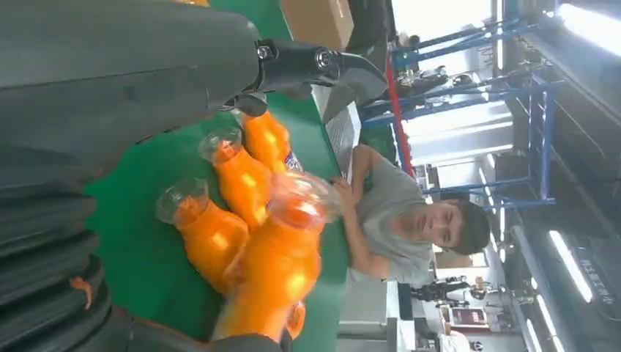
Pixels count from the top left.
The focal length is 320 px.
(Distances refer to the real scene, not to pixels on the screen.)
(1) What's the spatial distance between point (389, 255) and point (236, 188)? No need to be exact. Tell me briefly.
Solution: Straight line: 0.76 m.
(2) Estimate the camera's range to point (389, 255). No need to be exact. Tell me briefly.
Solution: About 1.03 m.
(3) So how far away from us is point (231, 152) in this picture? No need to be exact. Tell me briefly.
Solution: Estimated at 0.40 m.
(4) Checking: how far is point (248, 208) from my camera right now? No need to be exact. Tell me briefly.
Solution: Somewhere near 0.42 m.
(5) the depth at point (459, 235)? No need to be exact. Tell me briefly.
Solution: That's 0.90 m.
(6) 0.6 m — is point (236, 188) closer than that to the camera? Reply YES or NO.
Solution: YES
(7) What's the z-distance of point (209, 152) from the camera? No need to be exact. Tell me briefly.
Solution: Close to 0.40 m.
